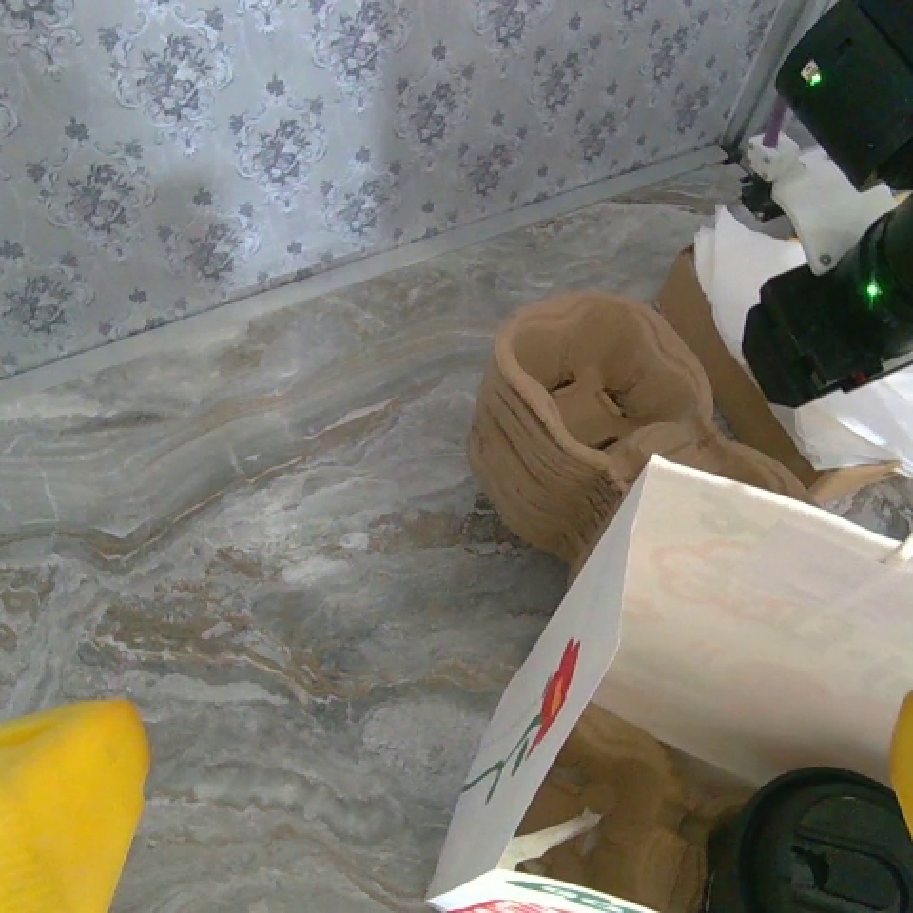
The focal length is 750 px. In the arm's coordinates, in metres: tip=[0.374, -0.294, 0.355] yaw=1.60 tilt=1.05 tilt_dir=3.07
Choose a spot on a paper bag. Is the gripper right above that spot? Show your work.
Paper bag: at (742, 622)
Spot straight below the gripper: (403, 905)
Offset right in the image ~ 0.102 m
Offset up in the image ~ 0.076 m
Image right, in the arm's axes = (cos(yaw), sin(yaw)) = (cos(1.60), sin(1.60)) = (-0.029, 1.000)
Image up, in the arm's axes = (-sin(yaw), cos(yaw)) = (-1.000, -0.029)
Move = offset right * image right + offset up * image up = 0.102 * (-0.029, 1.000) + 0.076 * (-1.000, -0.029) = (-0.079, 0.100) m
Target = tip + move = (0.374, -0.294) + (-0.079, 0.100) = (0.295, -0.194) m
Length of the move = sqrt((-0.079)**2 + 0.100**2) = 0.127 m
Lined up (within 0.02 m)? 0.127 >= 0.02, so no
